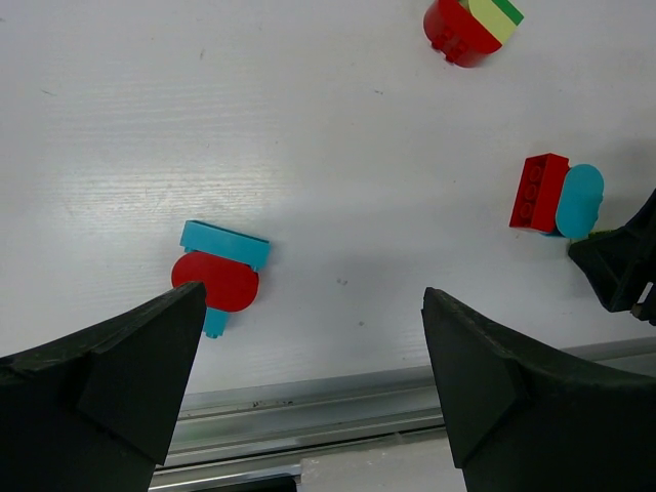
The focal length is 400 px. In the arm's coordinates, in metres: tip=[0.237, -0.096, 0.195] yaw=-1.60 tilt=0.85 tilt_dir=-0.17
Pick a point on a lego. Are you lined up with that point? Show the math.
Lego: pixel (543, 174)
Going straight down, the gripper lands at: (285, 260)
Error right in the picture ≈ 0.208 m
Error up in the picture ≈ 0.072 m
Picture right, in the arm's axes = (cos(yaw), sin(yaw)) = (cos(-1.60), sin(-1.60)) = (-0.029, -1.000)
Picture up, in the arm's axes = (-sin(yaw), cos(yaw)) = (1.000, -0.029)
Move = error right × picture right + error up × picture up = 0.208 × (-0.029, -1.000) + 0.072 × (1.000, -0.029) = (0.066, -0.210) m
Goal = tip + move = (0.237, -0.096) + (0.066, -0.210) = (0.303, -0.306) m
Length of the move = √(0.066² + (-0.210)²) = 0.220 m
Lined up (within 0.02 m)? 0.220 ≥ 0.02, so no
